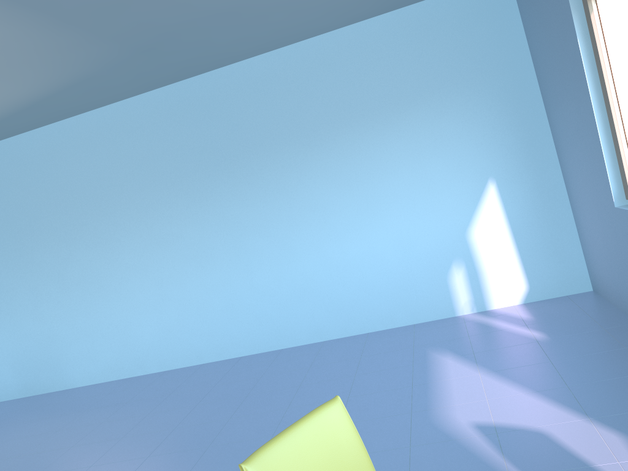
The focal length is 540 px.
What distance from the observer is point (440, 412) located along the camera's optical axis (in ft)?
9.02

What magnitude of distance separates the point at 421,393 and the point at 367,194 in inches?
73.5

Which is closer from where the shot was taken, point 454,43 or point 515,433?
point 515,433

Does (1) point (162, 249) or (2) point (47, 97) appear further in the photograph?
(1) point (162, 249)

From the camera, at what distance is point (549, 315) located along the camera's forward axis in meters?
3.77

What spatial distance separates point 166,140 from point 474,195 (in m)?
2.69

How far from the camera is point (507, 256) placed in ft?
13.8

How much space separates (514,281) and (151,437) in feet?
9.33

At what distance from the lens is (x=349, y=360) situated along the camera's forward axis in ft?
13.0

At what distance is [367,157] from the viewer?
445 centimetres

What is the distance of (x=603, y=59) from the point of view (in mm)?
2942

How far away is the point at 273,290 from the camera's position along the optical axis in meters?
4.69

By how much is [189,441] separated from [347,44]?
3238mm

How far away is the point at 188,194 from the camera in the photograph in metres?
4.80

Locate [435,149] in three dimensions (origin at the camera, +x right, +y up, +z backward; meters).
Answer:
(0.97, 0.68, -4.33)

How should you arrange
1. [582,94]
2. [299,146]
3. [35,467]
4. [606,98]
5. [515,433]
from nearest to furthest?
[515,433] → [606,98] → [582,94] → [35,467] → [299,146]

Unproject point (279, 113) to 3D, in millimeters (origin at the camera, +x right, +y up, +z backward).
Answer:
(-289, 1039, -4618)

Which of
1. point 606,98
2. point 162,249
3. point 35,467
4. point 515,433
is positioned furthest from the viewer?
point 162,249

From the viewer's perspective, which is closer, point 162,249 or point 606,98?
point 606,98

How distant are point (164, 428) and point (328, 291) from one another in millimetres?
1693

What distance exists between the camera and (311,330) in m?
4.65

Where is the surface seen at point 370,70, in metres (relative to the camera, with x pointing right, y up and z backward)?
(0.46, 1.35, -4.45)

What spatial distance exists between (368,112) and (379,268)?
1.28m
